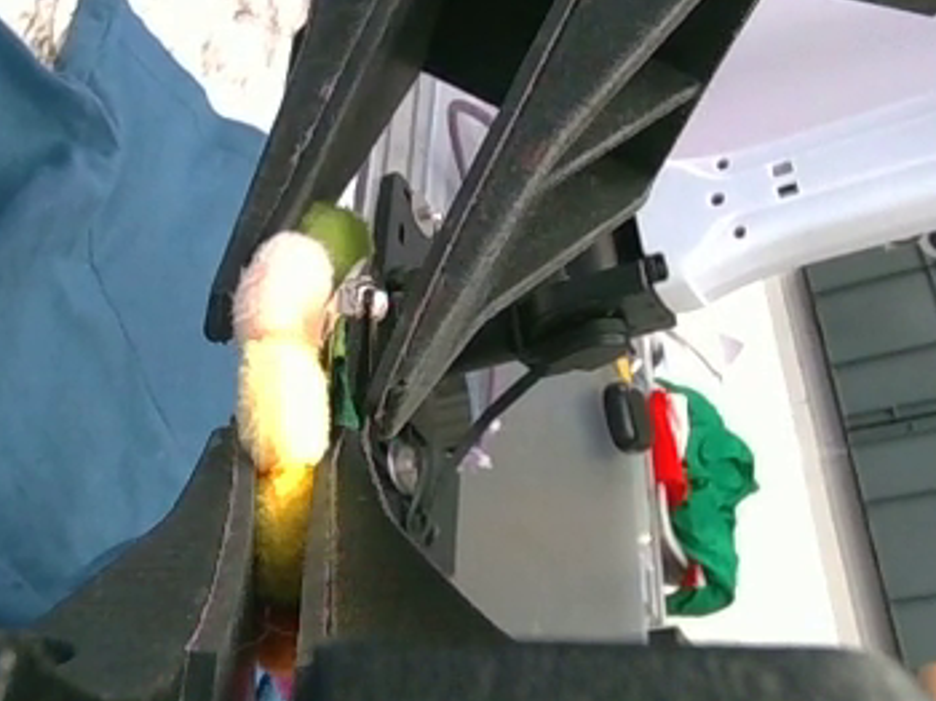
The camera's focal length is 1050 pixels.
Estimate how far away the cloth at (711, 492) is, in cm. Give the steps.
Actual span ≈ 24.9 cm
Opposite edges: (709, 401), (714, 610)
Span in pixels = √((714 − 709)² + (610 − 401)²) = 209 px
Depth = focal length × actual span ÷ span in pixels = 1050 × 24.9 ÷ 209 = 125.1 cm
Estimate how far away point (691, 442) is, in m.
1.202
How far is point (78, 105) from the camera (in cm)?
34.6
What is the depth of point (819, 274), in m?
2.777
